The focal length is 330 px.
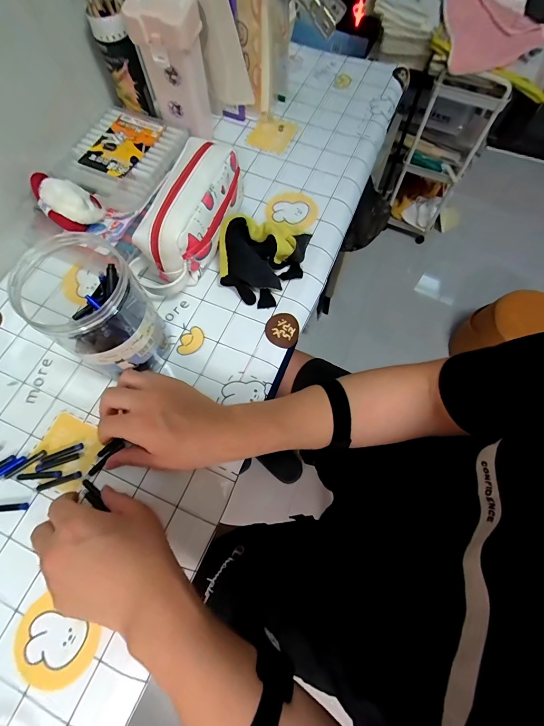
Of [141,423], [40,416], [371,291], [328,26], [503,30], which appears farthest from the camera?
[371,291]

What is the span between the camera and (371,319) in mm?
1497

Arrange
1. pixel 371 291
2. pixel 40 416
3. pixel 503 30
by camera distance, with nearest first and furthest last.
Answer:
pixel 40 416
pixel 503 30
pixel 371 291

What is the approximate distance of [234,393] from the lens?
0.402m

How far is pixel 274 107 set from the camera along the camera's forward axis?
58.1 cm

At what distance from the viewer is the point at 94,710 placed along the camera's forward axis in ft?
0.968

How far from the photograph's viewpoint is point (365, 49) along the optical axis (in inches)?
44.11

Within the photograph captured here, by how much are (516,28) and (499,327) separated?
88.4 centimetres

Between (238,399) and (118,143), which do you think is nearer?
(238,399)

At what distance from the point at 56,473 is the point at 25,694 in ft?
0.630

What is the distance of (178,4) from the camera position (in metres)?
0.397

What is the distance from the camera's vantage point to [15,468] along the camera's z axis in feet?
1.203

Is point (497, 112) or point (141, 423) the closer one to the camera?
point (141, 423)

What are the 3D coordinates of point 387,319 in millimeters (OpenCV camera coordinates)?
(530, -200, 1498)

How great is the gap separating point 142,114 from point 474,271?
4.630ft

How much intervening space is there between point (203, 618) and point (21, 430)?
30.2cm

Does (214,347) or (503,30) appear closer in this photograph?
(214,347)

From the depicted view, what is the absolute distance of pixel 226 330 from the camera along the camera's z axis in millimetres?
432

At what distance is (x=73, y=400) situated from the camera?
398 millimetres

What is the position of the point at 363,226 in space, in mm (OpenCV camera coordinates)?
(207, -306, 732)

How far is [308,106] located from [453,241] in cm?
113.1

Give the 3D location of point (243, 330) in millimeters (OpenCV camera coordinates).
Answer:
(-38, -43, 434)

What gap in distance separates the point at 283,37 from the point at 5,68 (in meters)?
0.386
